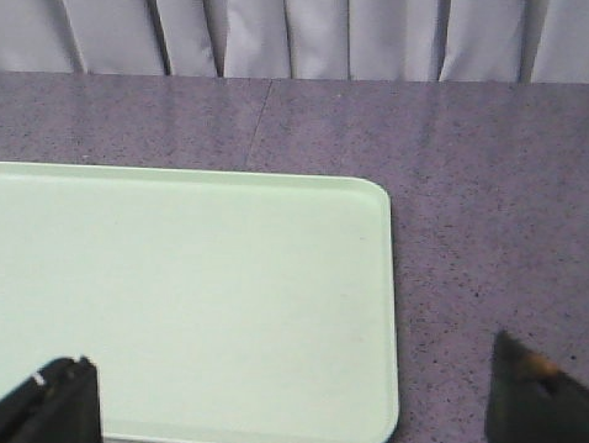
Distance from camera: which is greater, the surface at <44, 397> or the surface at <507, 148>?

the surface at <507, 148>

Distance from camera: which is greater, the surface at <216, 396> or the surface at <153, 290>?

the surface at <153, 290>

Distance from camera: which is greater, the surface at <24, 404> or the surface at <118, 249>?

the surface at <118, 249>

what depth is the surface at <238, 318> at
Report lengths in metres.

0.395 metres

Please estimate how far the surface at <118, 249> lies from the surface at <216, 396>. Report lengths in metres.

0.157 metres

